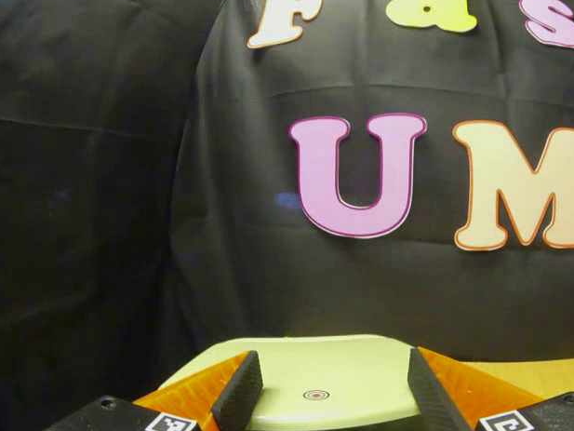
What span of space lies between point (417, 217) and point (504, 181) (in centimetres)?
20.7

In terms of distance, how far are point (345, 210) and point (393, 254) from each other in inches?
5.94

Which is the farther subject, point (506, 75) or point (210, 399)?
point (506, 75)

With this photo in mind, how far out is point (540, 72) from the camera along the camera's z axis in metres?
0.399

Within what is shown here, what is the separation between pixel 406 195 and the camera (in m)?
0.572

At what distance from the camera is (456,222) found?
0.531m

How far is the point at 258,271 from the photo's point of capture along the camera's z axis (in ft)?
2.500

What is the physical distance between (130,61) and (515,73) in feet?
2.774

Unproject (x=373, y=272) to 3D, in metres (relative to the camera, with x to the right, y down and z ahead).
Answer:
(0.188, 0.143, 0.623)

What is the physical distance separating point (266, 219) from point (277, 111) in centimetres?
29.9

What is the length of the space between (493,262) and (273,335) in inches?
23.97

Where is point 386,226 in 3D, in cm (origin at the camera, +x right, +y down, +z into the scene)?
(20.9, 2.6, 59.9)

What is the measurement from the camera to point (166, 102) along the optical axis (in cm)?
65.9

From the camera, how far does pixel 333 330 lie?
2.257 feet

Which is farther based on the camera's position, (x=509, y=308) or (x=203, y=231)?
(x=203, y=231)

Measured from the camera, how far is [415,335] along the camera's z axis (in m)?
0.595

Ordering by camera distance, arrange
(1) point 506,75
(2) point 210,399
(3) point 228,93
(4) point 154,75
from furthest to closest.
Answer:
1. (3) point 228,93
2. (4) point 154,75
3. (1) point 506,75
4. (2) point 210,399

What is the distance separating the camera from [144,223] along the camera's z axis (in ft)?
2.184

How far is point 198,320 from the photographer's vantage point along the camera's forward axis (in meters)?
0.828

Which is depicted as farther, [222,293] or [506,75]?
[222,293]

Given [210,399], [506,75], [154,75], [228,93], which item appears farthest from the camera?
[228,93]

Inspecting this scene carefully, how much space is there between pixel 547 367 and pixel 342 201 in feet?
2.304

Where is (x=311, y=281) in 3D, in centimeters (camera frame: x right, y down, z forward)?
(5.5, 18.0, 69.7)
